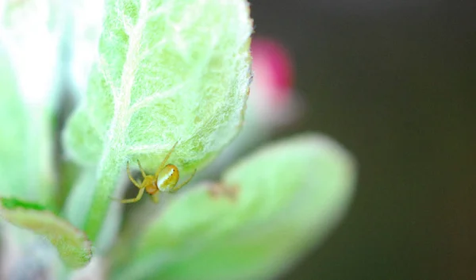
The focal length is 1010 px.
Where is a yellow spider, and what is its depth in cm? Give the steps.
Position in the image: (158, 180)
Edge pixels: (117, 199), (196, 169)
Apparent size = sqrt((196 - 117)^2 + (199 - 169)^2) = 85 px
Physical size: about 1.2 cm
Depth = focal length * physical size / apparent size = 1010 * 1.2 / 85 = 14.3 cm
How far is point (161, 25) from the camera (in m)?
0.124
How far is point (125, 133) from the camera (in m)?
0.133
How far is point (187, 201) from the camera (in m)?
0.169
